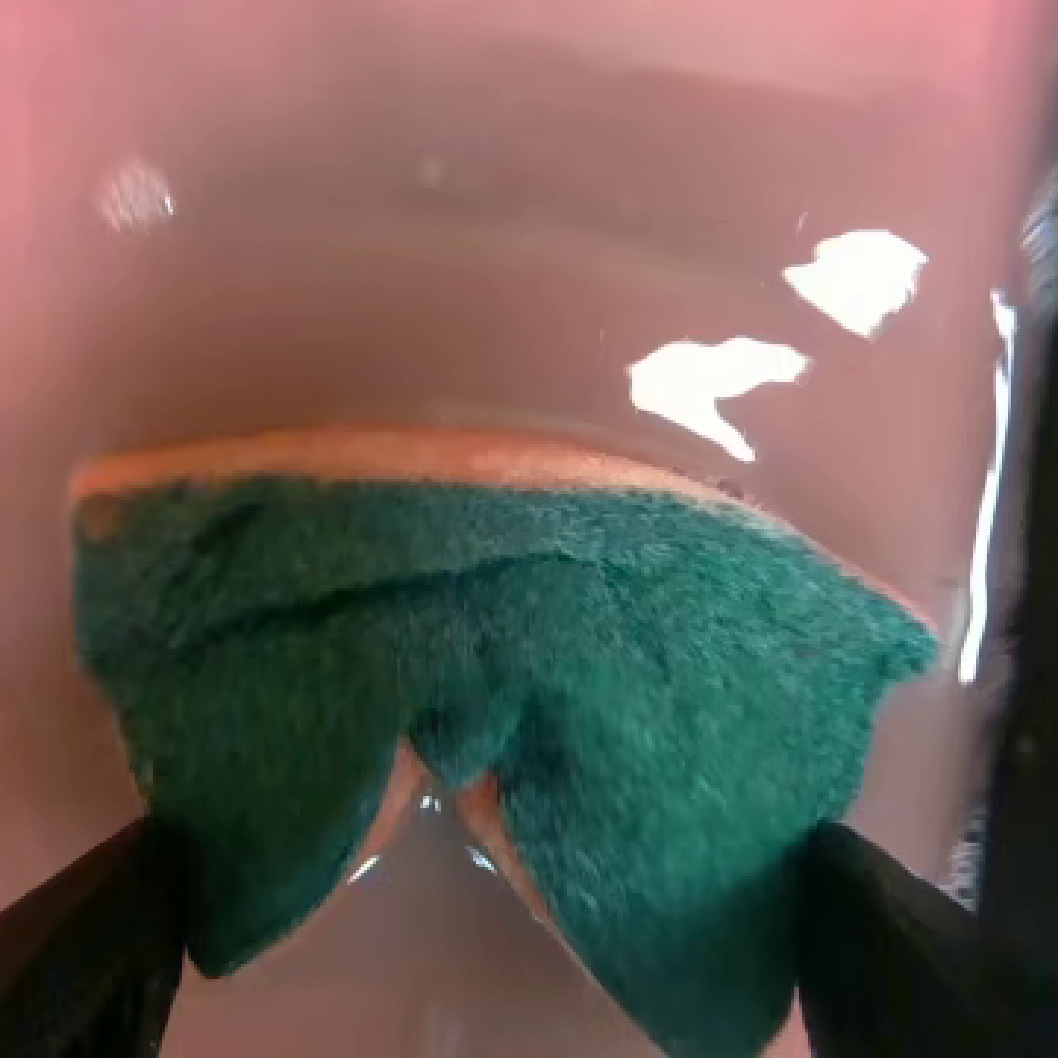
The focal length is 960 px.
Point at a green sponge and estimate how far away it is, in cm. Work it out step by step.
Position in the image: (615, 648)
Edge pixels: (94, 673), (844, 805)
Size in pixels = √((844 − 94)² + (805 − 673)²) = 762 px
Real size ≈ 7.1 cm
Depth = focal length × real size ÷ size in pixels = 960 × 7.1 ÷ 762 = 8.9 cm
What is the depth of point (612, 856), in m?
0.09
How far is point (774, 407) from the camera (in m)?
0.11
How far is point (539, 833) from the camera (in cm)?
8.8
